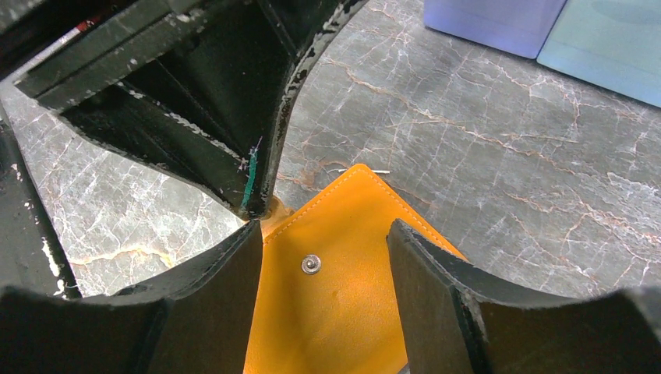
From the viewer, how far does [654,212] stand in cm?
15.3

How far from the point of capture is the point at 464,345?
0.221ft

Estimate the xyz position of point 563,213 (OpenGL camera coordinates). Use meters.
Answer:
(0.112, -0.012, -0.159)

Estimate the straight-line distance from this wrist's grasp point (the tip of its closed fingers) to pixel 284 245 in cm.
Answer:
2.3

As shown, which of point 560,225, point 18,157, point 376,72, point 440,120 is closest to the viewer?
point 560,225

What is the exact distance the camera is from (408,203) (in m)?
0.173

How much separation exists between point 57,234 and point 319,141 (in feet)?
0.554

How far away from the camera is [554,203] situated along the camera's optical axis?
0.529ft

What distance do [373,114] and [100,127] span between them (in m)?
0.141

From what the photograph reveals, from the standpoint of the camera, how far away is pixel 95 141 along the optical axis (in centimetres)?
9.1

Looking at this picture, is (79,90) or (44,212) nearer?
(79,90)

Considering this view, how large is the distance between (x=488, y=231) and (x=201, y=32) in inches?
5.76

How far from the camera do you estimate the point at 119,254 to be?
19.0 centimetres

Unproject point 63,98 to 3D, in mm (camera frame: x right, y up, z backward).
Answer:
(-63, 21, -79)

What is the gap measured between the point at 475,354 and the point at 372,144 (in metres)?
0.139

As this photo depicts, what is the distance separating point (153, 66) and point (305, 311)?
0.108 meters

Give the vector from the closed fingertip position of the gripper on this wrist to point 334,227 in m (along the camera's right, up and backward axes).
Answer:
(0.004, -0.002, -0.007)

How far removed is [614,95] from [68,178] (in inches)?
12.87

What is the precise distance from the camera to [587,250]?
151mm

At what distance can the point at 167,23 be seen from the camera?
6.7 cm

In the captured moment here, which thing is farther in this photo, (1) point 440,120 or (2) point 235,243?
(1) point 440,120

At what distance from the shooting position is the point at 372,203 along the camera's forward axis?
160 millimetres

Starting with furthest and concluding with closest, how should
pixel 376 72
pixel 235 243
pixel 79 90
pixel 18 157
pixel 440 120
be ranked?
1. pixel 18 157
2. pixel 376 72
3. pixel 440 120
4. pixel 235 243
5. pixel 79 90

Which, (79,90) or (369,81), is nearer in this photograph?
(79,90)

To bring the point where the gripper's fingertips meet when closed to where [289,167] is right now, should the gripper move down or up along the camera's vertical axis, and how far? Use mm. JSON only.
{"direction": "up", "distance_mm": 29}

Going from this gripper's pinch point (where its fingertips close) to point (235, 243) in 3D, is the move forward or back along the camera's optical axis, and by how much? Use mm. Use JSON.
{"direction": "back", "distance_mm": 38}

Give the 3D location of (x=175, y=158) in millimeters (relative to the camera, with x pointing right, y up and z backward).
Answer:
(-52, 10, -113)
